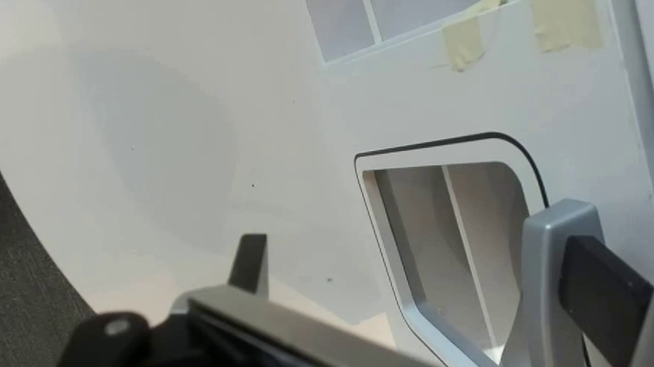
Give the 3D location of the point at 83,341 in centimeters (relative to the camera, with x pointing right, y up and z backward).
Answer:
(-4.4, -2.8, -9.8)

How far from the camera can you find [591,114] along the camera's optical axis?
15.4cm

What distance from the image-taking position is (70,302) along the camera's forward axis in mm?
1157

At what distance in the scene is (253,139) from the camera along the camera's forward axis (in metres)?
0.466

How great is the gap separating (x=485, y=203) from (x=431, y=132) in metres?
0.058

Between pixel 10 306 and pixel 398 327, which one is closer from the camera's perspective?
pixel 398 327

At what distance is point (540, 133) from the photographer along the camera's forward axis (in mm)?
177

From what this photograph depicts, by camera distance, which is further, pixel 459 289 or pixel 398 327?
pixel 398 327

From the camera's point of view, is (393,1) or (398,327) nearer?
(393,1)

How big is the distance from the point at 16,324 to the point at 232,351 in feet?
4.057

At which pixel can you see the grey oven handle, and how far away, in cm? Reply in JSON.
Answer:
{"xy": [541, 290], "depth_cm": 16.5}

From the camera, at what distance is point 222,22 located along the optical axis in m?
0.448

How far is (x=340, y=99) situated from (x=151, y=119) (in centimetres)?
17.0

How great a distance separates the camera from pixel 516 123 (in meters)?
0.187

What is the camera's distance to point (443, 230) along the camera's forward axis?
398 mm

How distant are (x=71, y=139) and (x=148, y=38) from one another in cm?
10.0

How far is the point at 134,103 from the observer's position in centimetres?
43.7

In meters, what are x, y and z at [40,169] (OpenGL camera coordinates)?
(-0.224, 0.011, -0.426)
